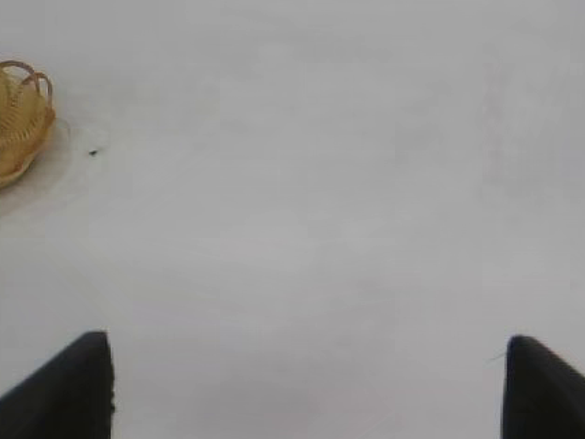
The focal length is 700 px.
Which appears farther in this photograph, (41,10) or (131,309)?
(41,10)

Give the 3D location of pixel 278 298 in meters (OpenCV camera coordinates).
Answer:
(-0.008, 0.042, 0.373)

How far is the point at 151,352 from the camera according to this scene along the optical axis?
35.4cm

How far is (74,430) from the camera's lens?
10.4cm

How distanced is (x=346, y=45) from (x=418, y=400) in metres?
0.266

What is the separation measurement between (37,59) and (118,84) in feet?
0.214

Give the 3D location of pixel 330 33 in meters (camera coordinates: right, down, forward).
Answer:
(0.027, -0.136, 0.507)

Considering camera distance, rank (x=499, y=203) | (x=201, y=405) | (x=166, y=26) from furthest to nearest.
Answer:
(x=166, y=26), (x=499, y=203), (x=201, y=405)

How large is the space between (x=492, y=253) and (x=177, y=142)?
0.661 ft

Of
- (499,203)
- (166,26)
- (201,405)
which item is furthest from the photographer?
(166,26)

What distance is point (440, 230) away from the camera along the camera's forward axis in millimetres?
400

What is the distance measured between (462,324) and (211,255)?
0.140m

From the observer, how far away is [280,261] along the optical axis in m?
0.387

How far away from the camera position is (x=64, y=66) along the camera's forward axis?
1.592ft

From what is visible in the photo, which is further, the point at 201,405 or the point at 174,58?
the point at 174,58

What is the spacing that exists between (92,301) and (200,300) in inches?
2.21

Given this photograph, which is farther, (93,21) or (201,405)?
(93,21)

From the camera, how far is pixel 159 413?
1.097 ft

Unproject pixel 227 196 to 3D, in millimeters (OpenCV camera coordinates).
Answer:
(-38, -14, 411)

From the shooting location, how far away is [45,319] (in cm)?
36.6

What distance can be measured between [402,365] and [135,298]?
142mm

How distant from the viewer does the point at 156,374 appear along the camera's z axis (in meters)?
0.347

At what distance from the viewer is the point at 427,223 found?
40.3cm
